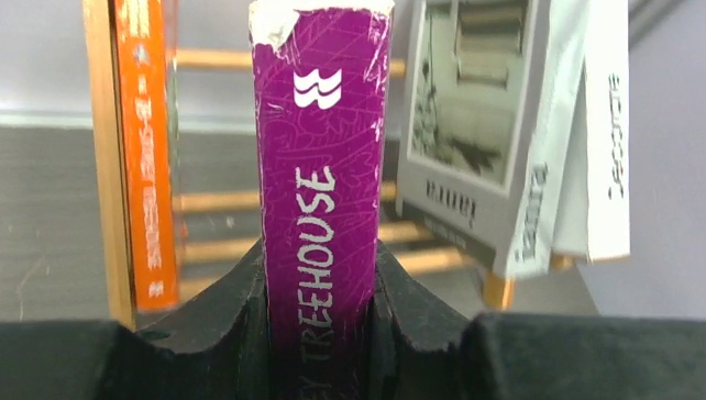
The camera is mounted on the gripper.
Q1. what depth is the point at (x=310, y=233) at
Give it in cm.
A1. 9.2 cm

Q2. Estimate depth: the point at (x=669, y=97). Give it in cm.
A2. 49.1 cm

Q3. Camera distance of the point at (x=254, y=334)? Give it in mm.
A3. 93 mm

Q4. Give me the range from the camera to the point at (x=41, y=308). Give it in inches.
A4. 13.8 in

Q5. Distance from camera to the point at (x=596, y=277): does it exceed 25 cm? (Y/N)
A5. Y

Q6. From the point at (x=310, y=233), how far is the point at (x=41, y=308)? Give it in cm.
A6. 35.4 cm

